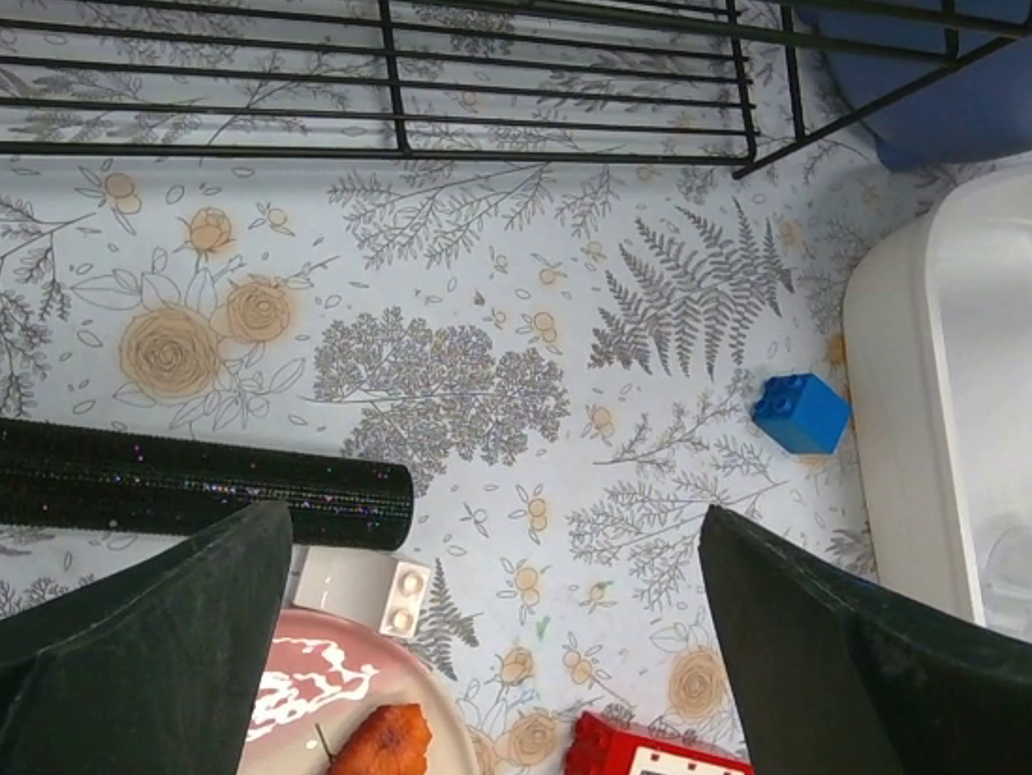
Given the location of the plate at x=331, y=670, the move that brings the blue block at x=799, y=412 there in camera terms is 243 mm to the left, 117 mm down and 86 mm back.
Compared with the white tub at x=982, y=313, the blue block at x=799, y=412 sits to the left in the photo.
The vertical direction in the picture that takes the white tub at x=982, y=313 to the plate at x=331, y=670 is down.
